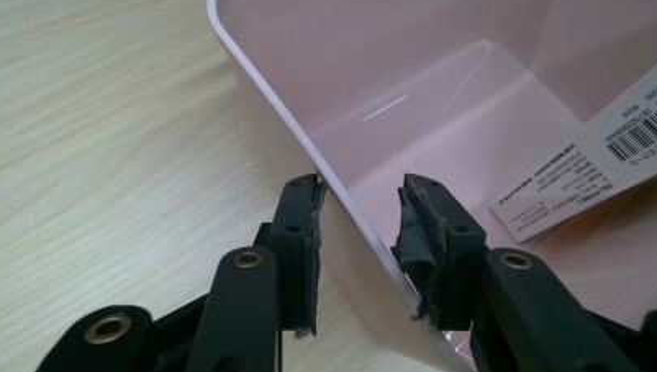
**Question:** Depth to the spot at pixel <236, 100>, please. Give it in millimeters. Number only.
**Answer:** 251

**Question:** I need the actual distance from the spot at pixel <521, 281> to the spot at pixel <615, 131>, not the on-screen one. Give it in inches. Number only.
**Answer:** 4.6

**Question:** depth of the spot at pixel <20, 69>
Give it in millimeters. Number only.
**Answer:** 255

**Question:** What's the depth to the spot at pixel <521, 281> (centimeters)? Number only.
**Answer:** 6.2

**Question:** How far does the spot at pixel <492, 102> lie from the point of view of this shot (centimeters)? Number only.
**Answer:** 25.4

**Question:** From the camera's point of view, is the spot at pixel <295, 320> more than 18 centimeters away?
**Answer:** Nope.

